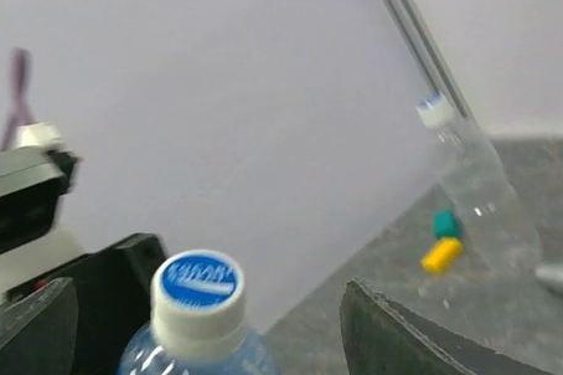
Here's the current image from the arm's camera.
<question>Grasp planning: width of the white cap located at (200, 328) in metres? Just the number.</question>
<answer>0.029</answer>
